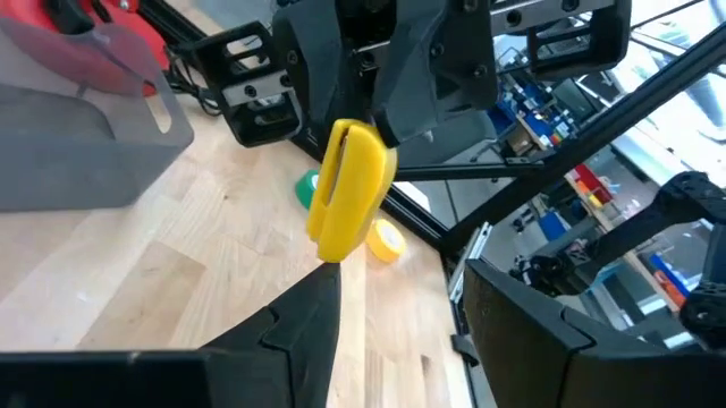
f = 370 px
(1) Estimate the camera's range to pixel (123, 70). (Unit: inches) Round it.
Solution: It's 13 in away.
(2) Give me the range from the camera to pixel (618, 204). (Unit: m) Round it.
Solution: Looks like 3.56 m.
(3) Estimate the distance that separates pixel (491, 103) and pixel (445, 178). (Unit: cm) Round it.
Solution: About 46 cm, straight-line.
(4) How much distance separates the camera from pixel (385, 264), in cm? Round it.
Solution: Somewhere near 53 cm.
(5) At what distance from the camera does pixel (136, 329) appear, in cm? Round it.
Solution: Maybe 25 cm.
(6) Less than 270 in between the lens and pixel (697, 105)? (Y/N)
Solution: Y
